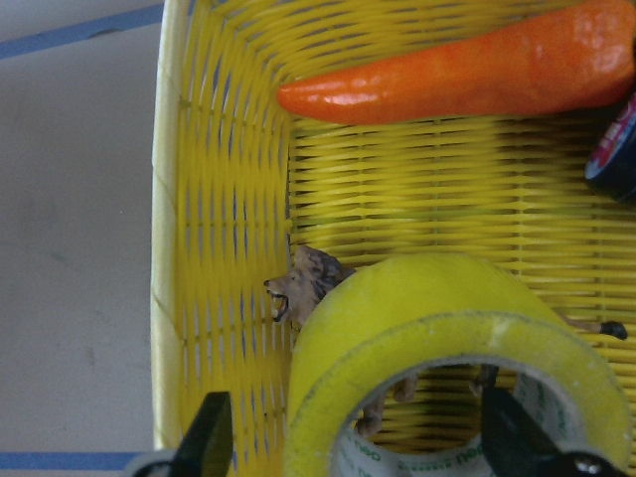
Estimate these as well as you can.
* **depth at the point at (327, 162) (centimeters):** 21.7
* **farther from lens, the point at (464, 339) or the point at (309, 334):** point at (309, 334)
* **the point at (339, 54) range from camera (centimeters):** 20.4
* **which farther the point at (382, 78) vs the point at (315, 161):** point at (315, 161)
* **line length the point at (382, 78) to the point at (309, 334) (centimeters):** 10.4
